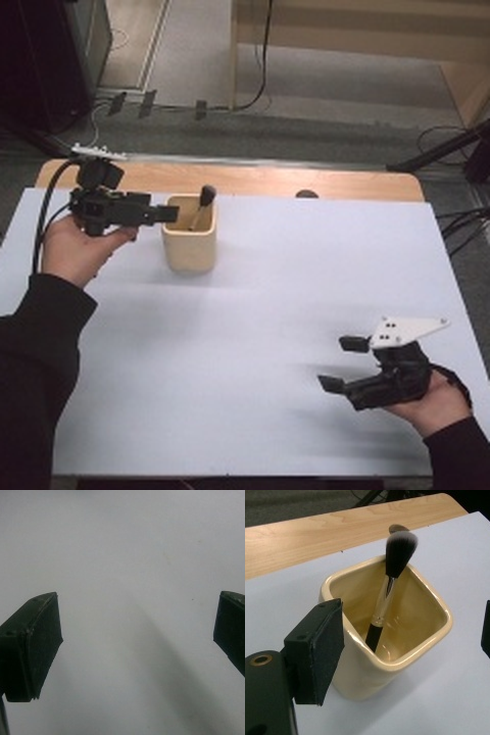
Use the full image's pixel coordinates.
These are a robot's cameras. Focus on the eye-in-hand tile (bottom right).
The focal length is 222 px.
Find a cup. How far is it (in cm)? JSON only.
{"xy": [379, 663], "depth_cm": 13.6}
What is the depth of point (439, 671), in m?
0.279
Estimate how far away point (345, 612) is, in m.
0.208
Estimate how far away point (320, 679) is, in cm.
7.7
